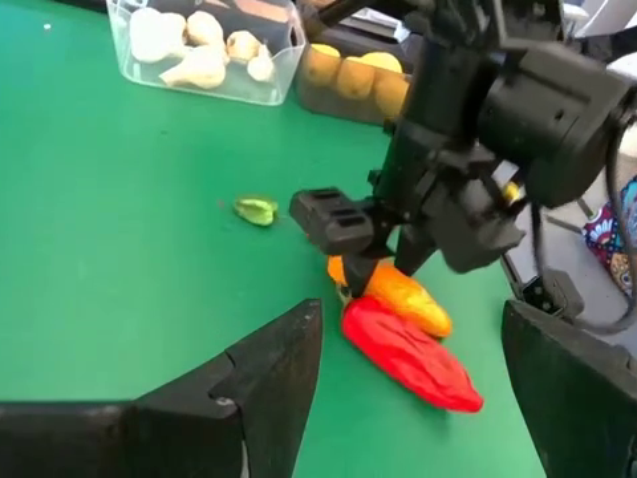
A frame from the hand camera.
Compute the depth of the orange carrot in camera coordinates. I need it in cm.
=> 35.5
